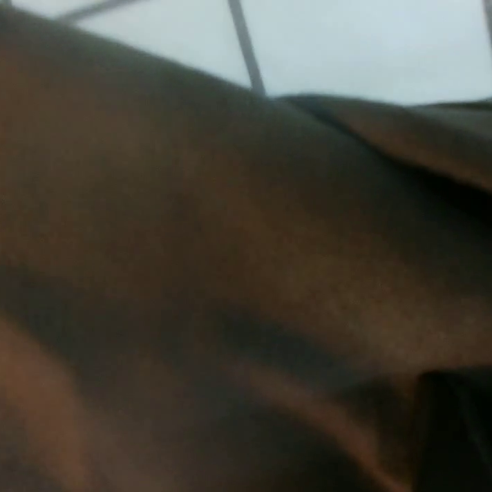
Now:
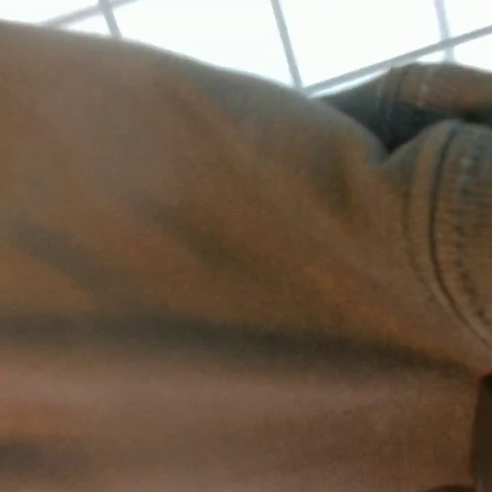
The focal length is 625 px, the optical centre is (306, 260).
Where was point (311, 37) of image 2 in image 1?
out of view
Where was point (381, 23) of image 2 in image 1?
out of view
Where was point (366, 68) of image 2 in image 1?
out of view
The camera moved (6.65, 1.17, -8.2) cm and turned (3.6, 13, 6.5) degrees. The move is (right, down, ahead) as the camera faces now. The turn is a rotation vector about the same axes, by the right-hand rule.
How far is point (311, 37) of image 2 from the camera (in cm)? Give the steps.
In image 1: out of view, so can't triangulate
Depth by eye ≈ 20.1 cm
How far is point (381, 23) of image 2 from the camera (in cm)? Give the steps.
In image 1: out of view, so can't triangulate
Depth by eye ≈ 20.2 cm
